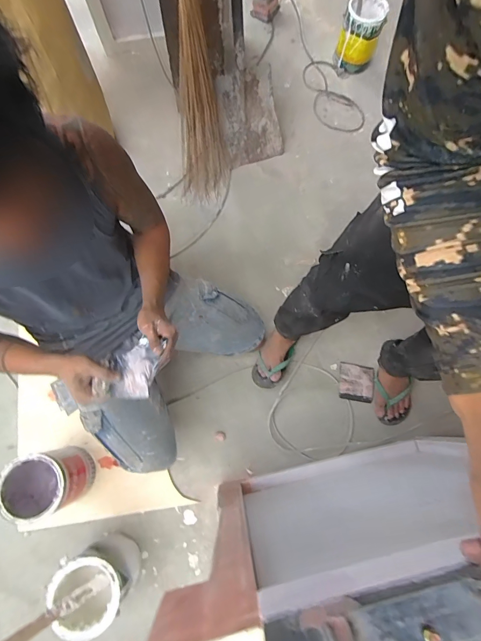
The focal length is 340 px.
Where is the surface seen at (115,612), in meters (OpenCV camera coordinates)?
(-0.273, 0.642, 0.725)

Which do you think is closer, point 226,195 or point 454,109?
point 454,109

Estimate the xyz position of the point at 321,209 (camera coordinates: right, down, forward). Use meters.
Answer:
(0.321, -0.434, 1.358)

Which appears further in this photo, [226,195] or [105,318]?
[226,195]

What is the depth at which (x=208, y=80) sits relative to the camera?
1.165m

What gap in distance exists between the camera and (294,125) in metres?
1.380

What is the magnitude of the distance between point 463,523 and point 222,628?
38.8 cm

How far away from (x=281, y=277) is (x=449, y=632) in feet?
3.460

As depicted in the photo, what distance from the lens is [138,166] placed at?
4.427 feet

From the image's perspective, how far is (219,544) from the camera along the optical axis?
1.513 feet

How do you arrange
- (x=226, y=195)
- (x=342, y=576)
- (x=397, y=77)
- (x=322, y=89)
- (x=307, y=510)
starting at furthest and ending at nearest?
(x=322, y=89) > (x=226, y=195) > (x=307, y=510) > (x=342, y=576) > (x=397, y=77)

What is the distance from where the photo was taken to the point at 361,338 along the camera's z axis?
116.2 cm

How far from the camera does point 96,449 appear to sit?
102.3 centimetres

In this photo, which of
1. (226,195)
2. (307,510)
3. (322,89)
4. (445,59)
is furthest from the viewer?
(322,89)

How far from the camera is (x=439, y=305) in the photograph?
28.1 cm

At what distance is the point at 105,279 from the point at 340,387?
77.1cm

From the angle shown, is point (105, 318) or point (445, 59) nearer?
point (445, 59)

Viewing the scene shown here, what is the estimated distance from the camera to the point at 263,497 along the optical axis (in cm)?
85.9

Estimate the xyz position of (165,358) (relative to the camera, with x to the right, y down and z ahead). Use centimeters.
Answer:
(-14.5, 7.5, 66.2)

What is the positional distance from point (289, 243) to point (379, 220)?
0.740 meters

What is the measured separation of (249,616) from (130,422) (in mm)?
603

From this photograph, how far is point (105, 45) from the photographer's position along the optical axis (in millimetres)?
1431

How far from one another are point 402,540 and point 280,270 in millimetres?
927
